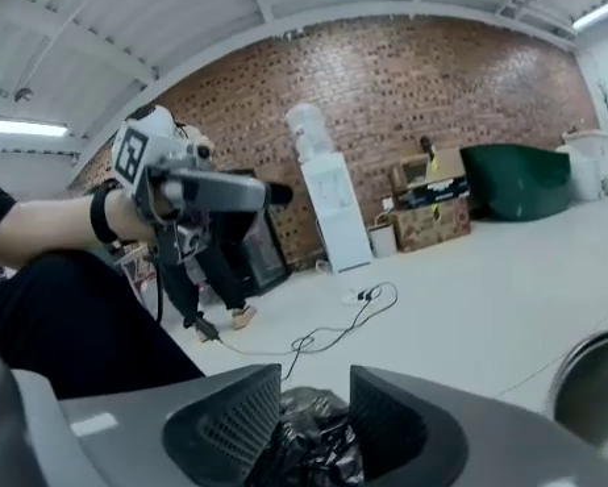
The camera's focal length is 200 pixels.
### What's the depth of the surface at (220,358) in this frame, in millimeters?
Approximately 811 millimeters.

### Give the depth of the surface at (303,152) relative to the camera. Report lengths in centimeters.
Approximately 144.9 centimeters.

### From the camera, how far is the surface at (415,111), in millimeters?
Approximately 1598 millimeters.

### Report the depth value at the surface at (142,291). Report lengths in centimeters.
Approximately 177.0 centimeters.

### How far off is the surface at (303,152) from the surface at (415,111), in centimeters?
Approximately 122.3 centimeters.

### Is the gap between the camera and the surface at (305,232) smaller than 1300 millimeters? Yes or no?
No.

